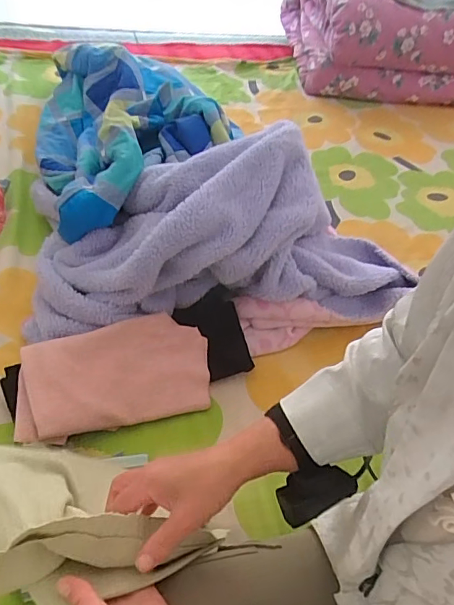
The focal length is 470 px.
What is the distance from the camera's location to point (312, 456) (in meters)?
0.401

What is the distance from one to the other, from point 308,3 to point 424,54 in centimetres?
40.5

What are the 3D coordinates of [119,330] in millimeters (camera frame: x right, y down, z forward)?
(-156, 40, 665)

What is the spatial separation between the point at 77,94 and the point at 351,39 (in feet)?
2.491

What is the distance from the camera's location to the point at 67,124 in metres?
1.022

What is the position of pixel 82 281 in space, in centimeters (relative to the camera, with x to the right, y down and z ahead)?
(-21.4, -3.0, 68.1)

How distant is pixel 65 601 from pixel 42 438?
0.263 m

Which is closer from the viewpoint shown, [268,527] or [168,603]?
[168,603]

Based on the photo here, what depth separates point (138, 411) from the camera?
2.093 feet

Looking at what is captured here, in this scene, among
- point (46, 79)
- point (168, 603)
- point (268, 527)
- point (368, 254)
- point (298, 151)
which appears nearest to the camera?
point (168, 603)

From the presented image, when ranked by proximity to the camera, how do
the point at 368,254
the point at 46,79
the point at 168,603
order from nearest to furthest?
the point at 168,603
the point at 368,254
the point at 46,79

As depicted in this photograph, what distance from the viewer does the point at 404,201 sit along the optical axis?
3.699 feet

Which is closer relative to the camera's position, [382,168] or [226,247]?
[226,247]

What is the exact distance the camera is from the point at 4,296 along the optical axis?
2.543 ft

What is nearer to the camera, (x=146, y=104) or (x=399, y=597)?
(x=399, y=597)

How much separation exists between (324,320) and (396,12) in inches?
40.02

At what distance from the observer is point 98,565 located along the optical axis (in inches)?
14.77

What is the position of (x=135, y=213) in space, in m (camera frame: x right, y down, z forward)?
(-0.143, -0.139, 0.728)

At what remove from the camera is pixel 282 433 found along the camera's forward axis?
1.324 feet

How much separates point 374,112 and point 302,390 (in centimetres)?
126.5

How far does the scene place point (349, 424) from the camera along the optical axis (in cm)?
39.5

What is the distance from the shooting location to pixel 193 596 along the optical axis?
39.9 cm

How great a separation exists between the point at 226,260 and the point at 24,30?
130.9 centimetres
